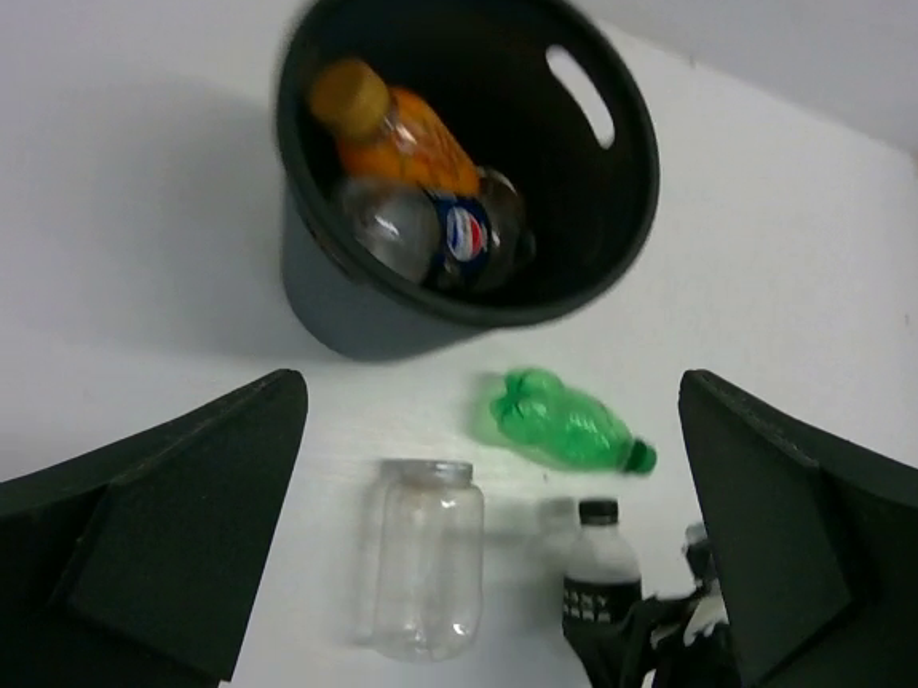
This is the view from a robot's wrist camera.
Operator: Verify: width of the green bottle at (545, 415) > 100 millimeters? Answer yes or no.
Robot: No.
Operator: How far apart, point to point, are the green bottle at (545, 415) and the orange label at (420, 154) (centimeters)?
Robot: 23.1 centimeters.
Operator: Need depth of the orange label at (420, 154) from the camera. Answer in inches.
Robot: 13.6 inches.
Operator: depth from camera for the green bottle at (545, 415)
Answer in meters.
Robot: 0.485 meters.
